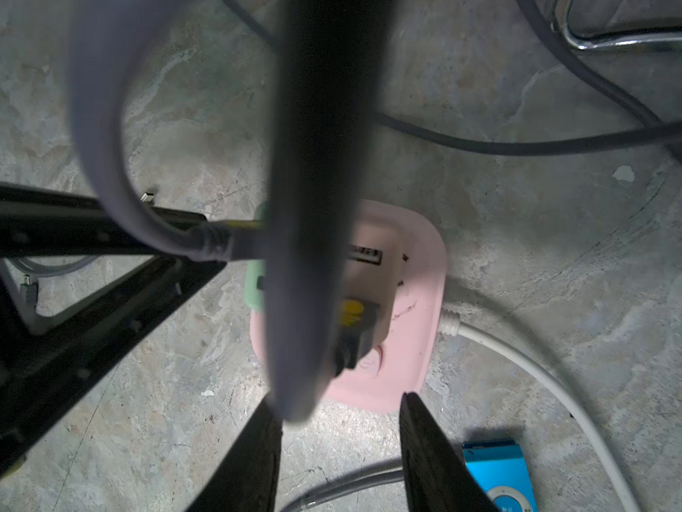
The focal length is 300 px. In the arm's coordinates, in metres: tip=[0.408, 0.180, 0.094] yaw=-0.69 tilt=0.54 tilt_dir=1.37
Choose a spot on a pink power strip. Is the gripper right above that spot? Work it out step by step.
Pink power strip: pixel (390, 371)
Going straight down, the gripper lands at: (368, 351)
Gap right in the picture ≈ 0.010 m
Gap up in the picture ≈ -0.010 m
Picture right, in the arm's axes = (cos(yaw), sin(yaw)) = (cos(-0.69), sin(-0.69)) = (0.771, -0.637)
Picture up, in the arm's axes = (-sin(yaw), cos(yaw)) = (0.637, 0.771)
Move = gap right × picture right + gap up × picture up = 0.010 × (0.771, -0.637) + (-0.010) × (0.637, 0.771) = (0.001, -0.014) m
Target = tip + move = (0.408, 0.180) + (0.001, -0.014) = (0.409, 0.166) m
Distance to move = √(0.001² + (-0.014)²) = 0.014 m
Lined up (within 0.02 m)? 0.014 < 0.02, so yes
